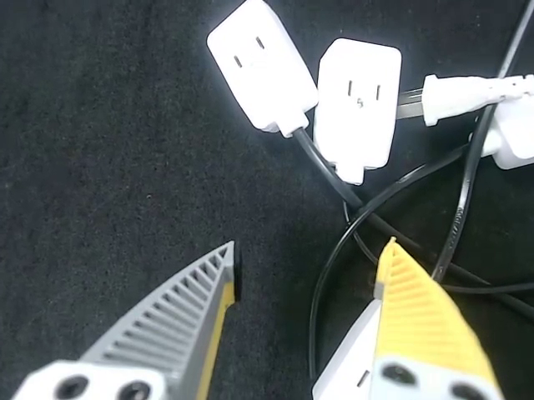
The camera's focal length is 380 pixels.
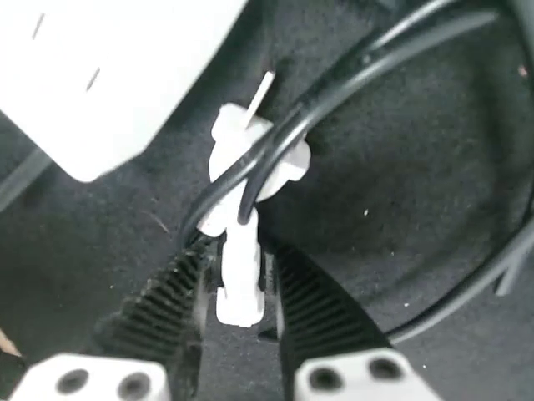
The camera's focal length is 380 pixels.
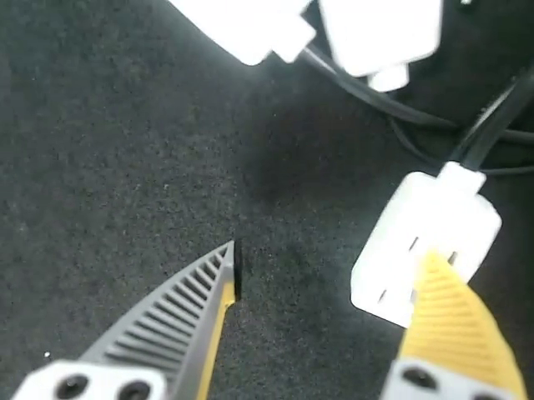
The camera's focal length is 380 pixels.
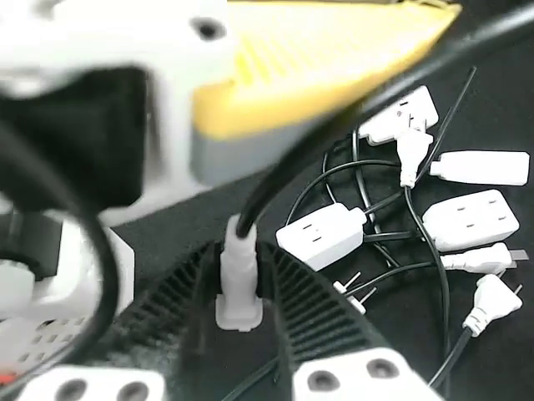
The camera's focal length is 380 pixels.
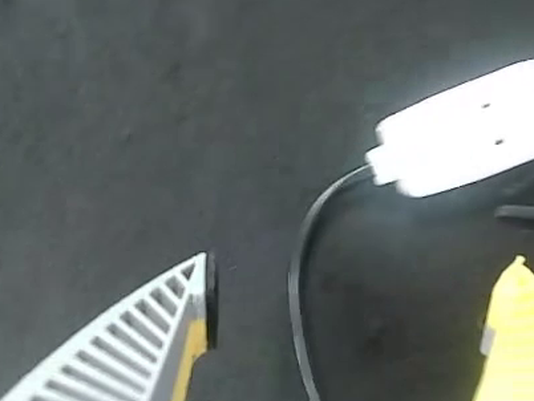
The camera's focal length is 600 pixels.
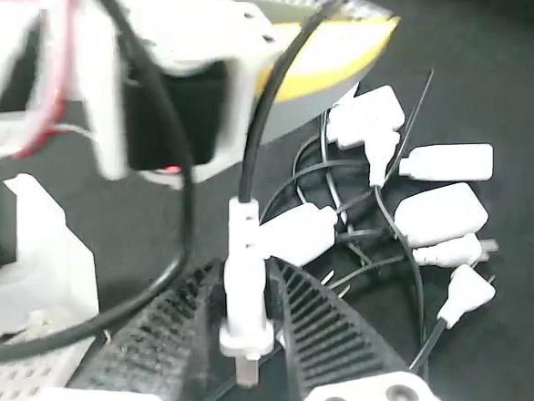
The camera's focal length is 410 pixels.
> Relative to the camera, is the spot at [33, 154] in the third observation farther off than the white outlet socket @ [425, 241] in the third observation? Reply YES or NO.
YES
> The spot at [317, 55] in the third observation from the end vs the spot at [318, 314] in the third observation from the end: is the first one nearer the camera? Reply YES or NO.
YES
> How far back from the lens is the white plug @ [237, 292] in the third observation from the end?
12 cm
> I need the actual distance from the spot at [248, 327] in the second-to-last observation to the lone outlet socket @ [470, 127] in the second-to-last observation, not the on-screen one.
9 cm
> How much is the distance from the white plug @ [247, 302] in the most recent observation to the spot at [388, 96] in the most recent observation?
23 cm
